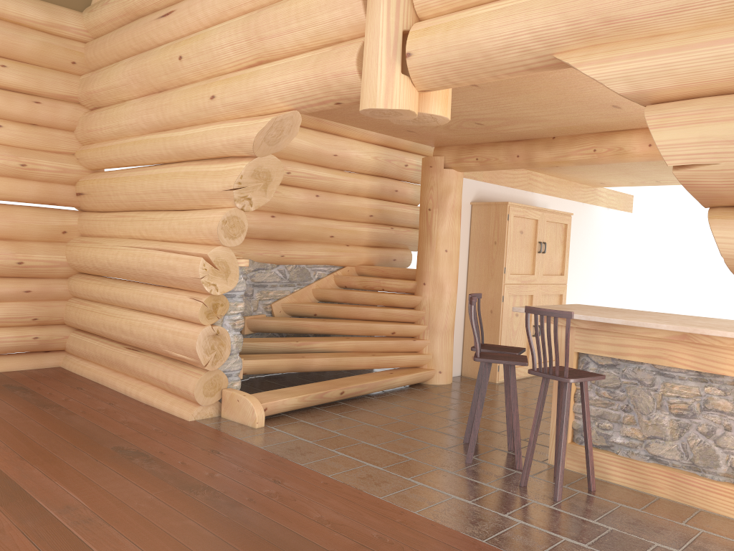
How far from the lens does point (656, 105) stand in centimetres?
309

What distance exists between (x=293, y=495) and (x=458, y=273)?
4.65 metres

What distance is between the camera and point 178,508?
12.9 ft

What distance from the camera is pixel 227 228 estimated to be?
5.82 meters

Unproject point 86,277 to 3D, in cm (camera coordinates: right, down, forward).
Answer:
(-342, 2, 775)

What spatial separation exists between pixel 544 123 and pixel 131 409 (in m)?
4.97

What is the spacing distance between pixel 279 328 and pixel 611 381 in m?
4.09

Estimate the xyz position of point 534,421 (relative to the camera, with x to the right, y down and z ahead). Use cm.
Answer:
(122, 106, 464)

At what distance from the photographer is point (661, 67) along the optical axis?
304 centimetres

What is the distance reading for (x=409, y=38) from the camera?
411cm

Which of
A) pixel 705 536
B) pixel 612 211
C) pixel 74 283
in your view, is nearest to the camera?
pixel 705 536

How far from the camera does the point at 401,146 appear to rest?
31.1 feet

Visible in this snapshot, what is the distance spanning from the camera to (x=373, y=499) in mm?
4240

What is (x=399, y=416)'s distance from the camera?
6444 mm

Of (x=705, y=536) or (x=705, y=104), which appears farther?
(x=705, y=536)

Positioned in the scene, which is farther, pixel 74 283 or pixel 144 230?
pixel 74 283

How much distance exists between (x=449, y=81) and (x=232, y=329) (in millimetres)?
3307

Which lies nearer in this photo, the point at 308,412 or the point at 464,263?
the point at 308,412

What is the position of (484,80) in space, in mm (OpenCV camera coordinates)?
(733, -1210, 3953)

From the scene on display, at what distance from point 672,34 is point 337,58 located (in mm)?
2289

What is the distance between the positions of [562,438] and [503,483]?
596 millimetres

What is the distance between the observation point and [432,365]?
8134 mm

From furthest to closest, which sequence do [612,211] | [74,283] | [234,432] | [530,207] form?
[612,211] → [530,207] → [74,283] → [234,432]
